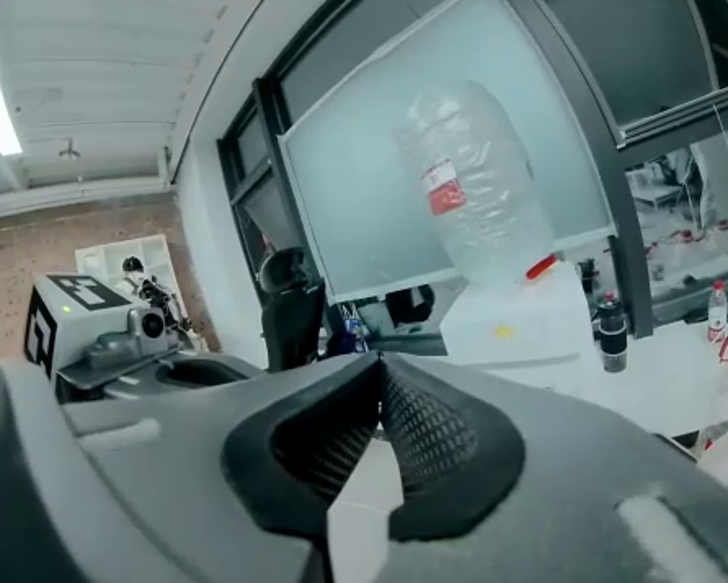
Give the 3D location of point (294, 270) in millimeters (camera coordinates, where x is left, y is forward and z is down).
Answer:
(306, 1075, -88)

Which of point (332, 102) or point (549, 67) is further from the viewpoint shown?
point (332, 102)

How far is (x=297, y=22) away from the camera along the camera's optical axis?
38.02 inches

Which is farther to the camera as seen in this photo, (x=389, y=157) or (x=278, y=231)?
(x=278, y=231)

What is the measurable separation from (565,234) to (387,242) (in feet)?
2.740

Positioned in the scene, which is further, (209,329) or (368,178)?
(209,329)

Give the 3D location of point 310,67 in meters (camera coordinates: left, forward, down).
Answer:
(0.390, 1.218, -1.466)

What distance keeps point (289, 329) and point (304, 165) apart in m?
1.082

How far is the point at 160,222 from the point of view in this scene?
97.23 inches

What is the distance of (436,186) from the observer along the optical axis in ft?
1.510

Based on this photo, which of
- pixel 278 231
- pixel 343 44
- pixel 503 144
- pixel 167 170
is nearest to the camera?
pixel 503 144

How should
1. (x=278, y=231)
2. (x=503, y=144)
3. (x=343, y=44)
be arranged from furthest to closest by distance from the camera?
(x=278, y=231) > (x=343, y=44) > (x=503, y=144)

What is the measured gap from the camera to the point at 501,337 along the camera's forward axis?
0.444m

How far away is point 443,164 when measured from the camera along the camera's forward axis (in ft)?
1.385

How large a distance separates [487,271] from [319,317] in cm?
93.6

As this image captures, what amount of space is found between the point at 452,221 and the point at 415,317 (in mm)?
1190

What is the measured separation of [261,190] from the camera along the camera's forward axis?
1.868 m

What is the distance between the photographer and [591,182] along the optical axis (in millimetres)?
614

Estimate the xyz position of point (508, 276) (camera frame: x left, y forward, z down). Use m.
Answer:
(-0.288, 0.451, -0.020)

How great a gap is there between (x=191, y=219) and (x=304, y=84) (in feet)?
6.289

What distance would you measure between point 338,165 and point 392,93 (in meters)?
0.505

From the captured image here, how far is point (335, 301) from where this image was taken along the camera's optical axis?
65.85 inches

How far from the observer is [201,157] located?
6.467 feet
